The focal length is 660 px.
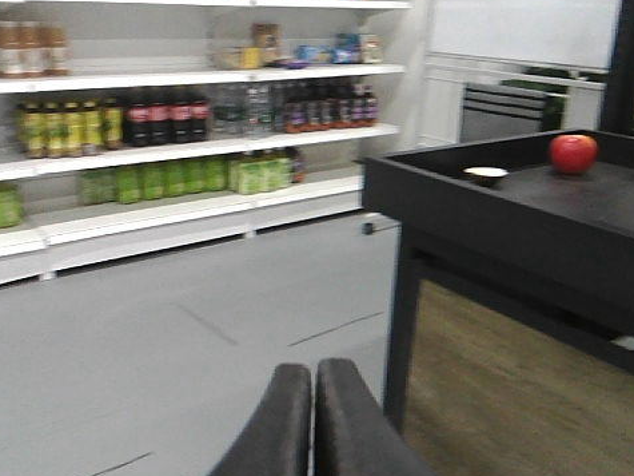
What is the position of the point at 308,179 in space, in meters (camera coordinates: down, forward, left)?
(-0.299, 3.397, 0.042)

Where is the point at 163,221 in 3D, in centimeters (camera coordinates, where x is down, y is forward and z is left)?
(-7.1, 285.9, 66.7)

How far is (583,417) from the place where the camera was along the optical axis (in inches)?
40.29

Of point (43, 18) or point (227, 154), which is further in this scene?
point (227, 154)

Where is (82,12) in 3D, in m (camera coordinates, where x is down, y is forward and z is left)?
(-0.910, 2.683, 0.950)

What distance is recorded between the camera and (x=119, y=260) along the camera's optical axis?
283.8cm

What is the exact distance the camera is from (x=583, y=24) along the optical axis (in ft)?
7.885

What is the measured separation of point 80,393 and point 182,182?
1.253 metres

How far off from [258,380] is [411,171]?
3.724 feet

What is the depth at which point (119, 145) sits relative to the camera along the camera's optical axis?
8.975 ft

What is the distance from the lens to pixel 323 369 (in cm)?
12.3

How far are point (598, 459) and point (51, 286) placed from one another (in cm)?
214.5

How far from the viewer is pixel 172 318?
2.409 meters

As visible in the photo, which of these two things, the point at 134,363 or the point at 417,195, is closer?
the point at 417,195

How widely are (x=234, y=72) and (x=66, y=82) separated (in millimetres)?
725

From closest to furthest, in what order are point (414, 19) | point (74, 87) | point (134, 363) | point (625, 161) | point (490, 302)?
point (490, 302) < point (625, 161) < point (134, 363) < point (74, 87) < point (414, 19)

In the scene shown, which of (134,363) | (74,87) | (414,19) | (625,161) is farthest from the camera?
(414,19)

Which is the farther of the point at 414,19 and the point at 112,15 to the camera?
the point at 414,19

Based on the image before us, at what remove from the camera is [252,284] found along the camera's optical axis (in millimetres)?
2717

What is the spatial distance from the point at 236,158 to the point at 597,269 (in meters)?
2.328

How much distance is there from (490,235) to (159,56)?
229.1 cm

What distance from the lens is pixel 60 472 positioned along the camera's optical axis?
1664 millimetres

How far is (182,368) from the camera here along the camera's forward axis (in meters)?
2.112
